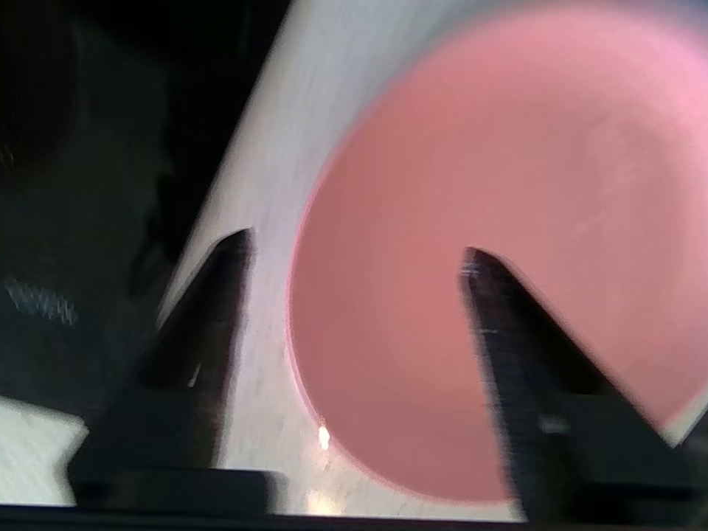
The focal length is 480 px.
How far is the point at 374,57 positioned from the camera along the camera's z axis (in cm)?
17.8

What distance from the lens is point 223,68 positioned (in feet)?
0.54

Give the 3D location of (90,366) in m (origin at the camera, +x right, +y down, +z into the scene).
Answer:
(-0.103, 0.040, 0.179)

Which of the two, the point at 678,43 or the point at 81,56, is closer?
the point at 81,56

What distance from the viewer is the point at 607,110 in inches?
8.16

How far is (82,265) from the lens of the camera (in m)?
0.17

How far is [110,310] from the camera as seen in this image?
0.17 metres

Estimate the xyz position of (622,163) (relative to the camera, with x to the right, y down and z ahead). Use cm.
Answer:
(11.7, -4.5, 21.9)

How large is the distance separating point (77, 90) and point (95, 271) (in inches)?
2.49

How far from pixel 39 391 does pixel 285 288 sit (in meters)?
0.10

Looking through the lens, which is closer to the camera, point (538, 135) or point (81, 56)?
point (81, 56)

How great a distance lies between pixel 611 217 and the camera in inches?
8.94

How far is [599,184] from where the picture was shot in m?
0.22

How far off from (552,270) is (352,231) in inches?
3.89

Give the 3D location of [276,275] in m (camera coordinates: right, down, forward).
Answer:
(-0.032, 0.004, 0.192)

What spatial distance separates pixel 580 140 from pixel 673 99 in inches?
1.56

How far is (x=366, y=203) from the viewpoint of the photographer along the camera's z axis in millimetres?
189

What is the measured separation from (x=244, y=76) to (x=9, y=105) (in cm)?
7.8

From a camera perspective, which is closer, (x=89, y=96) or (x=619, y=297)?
(x=89, y=96)

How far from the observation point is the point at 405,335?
0.21 meters

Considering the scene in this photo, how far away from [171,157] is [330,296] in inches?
3.15
